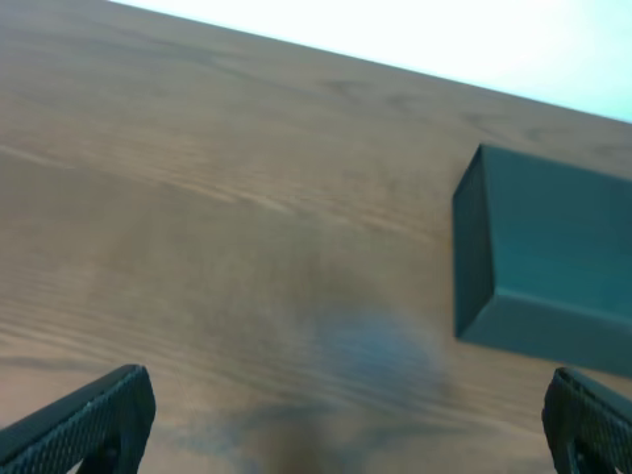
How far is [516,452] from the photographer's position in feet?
1.015

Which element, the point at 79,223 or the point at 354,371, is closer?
the point at 354,371

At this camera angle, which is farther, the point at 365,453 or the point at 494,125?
the point at 494,125

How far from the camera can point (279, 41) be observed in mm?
652

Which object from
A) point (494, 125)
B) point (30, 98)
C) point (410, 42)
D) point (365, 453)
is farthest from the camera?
point (410, 42)

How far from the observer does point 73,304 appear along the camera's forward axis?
0.341m

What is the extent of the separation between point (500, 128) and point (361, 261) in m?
0.336

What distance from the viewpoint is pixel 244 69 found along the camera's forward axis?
58.8 centimetres

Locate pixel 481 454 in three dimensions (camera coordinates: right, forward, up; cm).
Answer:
(12.2, 30.5, -16.1)

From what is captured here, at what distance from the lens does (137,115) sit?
1.625 ft

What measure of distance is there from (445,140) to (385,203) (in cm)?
15.9

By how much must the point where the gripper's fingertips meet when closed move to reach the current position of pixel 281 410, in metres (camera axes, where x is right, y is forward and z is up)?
(-0.030, 0.214, -0.091)

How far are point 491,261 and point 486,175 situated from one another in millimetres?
99

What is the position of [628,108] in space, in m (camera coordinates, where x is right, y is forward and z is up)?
(0.512, 0.660, 0.210)

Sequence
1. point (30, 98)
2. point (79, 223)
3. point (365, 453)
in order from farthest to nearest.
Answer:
1. point (30, 98)
2. point (79, 223)
3. point (365, 453)

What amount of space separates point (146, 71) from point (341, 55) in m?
0.280

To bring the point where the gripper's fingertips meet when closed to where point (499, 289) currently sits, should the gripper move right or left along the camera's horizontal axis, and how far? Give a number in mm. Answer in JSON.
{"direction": "right", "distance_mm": 128}

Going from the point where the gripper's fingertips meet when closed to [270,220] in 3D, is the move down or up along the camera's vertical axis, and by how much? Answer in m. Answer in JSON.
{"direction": "up", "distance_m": 0.050}

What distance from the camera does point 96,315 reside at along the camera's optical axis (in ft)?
1.109

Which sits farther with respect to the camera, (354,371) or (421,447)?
(354,371)

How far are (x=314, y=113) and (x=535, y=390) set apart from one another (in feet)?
1.292

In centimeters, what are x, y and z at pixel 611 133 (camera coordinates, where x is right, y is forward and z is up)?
(45.8, 62.7, 16.0)

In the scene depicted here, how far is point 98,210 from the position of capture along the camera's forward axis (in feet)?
1.321

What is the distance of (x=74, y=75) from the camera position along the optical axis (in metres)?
0.526

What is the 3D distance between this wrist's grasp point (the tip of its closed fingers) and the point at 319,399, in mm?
239

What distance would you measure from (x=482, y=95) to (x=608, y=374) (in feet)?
1.450

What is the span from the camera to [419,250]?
1.387ft
